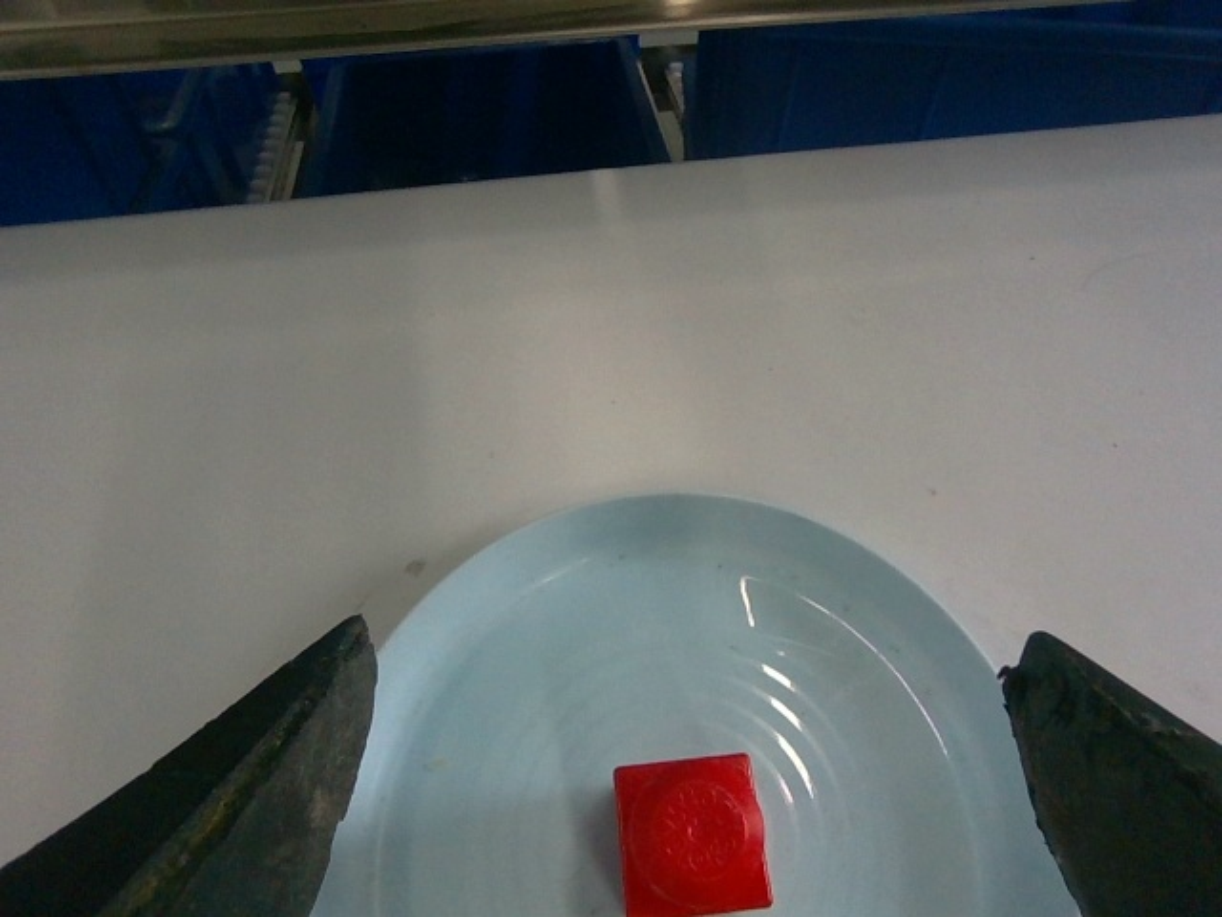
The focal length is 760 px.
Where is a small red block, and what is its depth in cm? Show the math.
Location: (695, 835)
Opposite edges: (619, 845), (765, 830)
Apparent span = √((765 - 619)² + (845 - 830)²) = 147 px
Physical span ≈ 3.0 cm
Depth = focal length · physical span / apparent span = 760 · 3.0 / 147 = 15.5 cm
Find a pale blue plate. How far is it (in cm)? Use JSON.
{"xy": [575, 767], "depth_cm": 20.4}
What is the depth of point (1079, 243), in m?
0.324
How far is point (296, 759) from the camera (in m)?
0.078
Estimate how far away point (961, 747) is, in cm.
20.2
